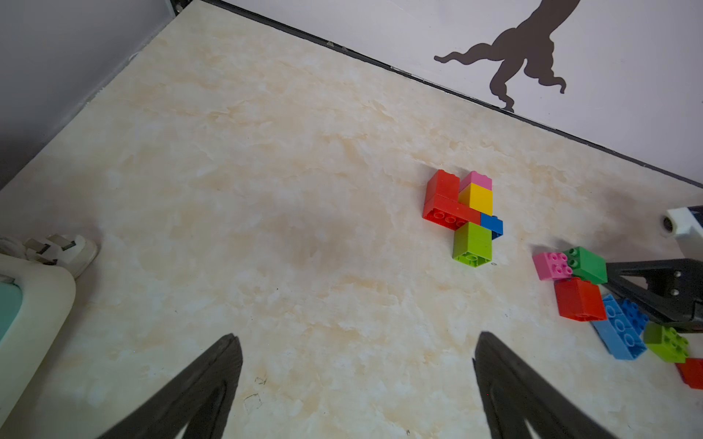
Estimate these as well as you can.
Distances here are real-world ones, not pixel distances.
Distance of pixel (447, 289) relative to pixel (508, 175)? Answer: 22 cm
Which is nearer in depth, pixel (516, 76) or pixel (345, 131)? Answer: pixel (345, 131)
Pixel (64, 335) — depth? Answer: 20 cm
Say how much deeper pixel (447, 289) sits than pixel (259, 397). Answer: 8 cm
